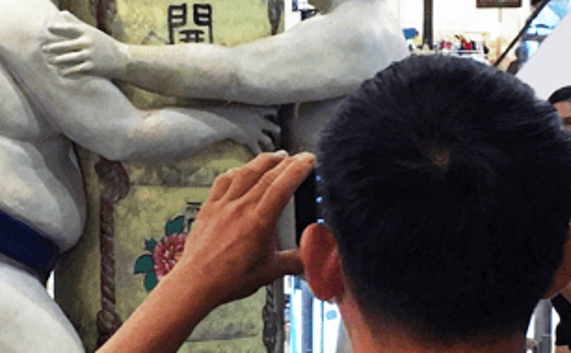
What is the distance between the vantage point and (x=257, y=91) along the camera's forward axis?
10.5 feet

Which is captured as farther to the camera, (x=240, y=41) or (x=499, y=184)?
(x=240, y=41)

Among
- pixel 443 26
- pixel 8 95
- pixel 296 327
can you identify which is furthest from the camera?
pixel 443 26

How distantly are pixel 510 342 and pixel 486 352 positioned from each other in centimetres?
3

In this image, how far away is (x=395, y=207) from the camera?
1106mm

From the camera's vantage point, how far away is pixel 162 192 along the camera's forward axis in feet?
10.7

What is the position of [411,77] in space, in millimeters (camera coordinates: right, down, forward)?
(108, -85, 1159)

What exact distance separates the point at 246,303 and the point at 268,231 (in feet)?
6.93

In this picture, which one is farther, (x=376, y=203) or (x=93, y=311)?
(x=93, y=311)

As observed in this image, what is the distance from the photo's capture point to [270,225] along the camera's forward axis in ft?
3.96

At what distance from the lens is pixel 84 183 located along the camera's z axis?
3343mm

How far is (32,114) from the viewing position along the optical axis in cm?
316

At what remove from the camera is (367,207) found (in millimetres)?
1118

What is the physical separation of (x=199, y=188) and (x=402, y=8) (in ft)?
56.6

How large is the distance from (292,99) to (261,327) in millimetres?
576

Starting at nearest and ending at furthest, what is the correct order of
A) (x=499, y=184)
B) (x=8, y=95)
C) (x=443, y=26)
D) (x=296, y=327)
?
(x=499, y=184), (x=8, y=95), (x=296, y=327), (x=443, y=26)

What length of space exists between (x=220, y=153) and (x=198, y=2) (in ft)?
1.20

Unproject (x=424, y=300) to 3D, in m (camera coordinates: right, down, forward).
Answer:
(0.12, 0.10, 1.12)

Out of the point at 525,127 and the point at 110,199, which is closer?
the point at 525,127

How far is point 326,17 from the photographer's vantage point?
10.9 ft

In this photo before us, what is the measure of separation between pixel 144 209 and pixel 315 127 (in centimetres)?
49

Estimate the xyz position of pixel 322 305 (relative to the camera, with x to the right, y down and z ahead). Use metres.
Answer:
(0.15, 0.54, 5.62)

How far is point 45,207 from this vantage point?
3.19 m
